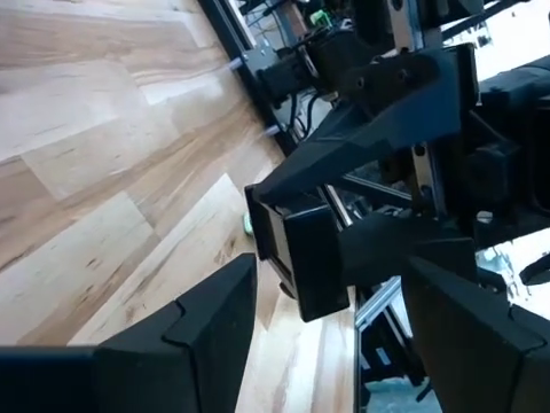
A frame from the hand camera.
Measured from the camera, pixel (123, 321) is 215 mm away.
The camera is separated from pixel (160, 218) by 278 mm.
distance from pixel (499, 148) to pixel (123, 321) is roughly 210 mm
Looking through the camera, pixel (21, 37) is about 232 mm away.
